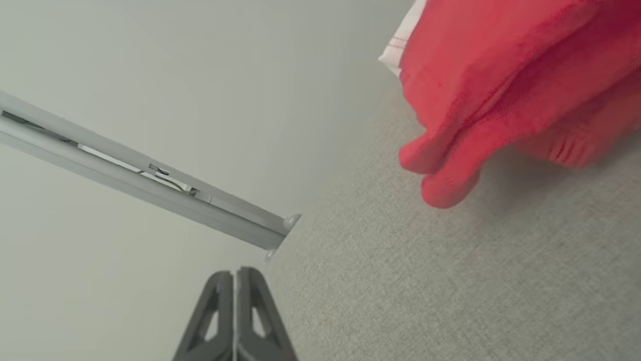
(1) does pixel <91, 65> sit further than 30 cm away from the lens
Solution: Yes.
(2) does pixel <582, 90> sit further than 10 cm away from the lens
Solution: Yes.
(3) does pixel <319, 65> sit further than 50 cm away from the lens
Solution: Yes.
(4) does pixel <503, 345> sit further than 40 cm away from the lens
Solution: No.
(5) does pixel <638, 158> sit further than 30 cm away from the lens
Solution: No.
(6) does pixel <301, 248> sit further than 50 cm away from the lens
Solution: No.
